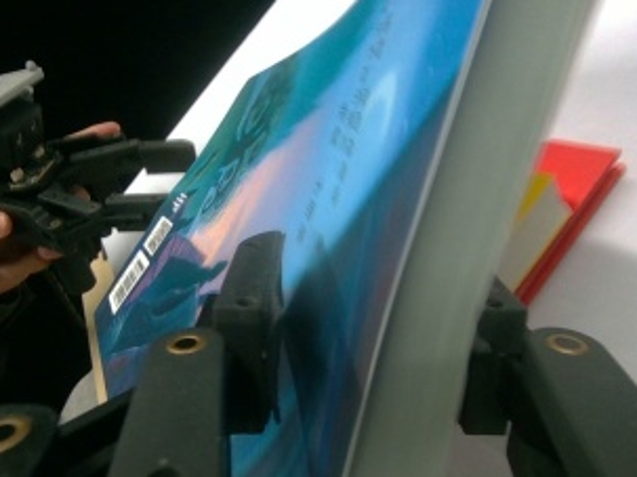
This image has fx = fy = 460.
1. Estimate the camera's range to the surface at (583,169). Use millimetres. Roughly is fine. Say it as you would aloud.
One hundred forty-six millimetres
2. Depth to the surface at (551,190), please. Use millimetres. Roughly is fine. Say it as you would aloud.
One hundred thirty-one millimetres
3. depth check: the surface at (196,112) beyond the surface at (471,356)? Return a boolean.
True
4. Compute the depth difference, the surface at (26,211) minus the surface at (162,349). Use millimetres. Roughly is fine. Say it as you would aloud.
One hundred ninety-four millimetres
